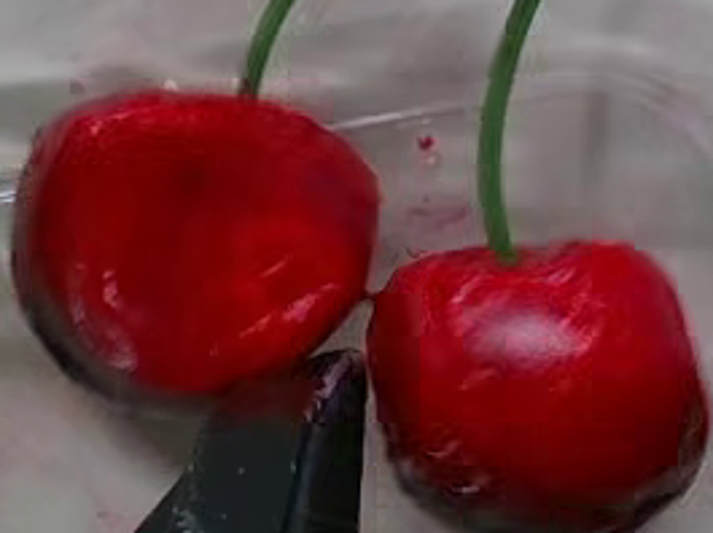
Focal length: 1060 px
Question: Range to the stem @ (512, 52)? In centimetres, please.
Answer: I'd say 10.7 centimetres.

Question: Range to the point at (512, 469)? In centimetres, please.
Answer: I'd say 9.3 centimetres.

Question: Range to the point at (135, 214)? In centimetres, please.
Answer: I'd say 10.0 centimetres.

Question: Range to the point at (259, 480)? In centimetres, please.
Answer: I'd say 7.8 centimetres.

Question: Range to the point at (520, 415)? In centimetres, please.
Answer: I'd say 9.3 centimetres.

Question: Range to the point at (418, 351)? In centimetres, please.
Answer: I'd say 9.7 centimetres.

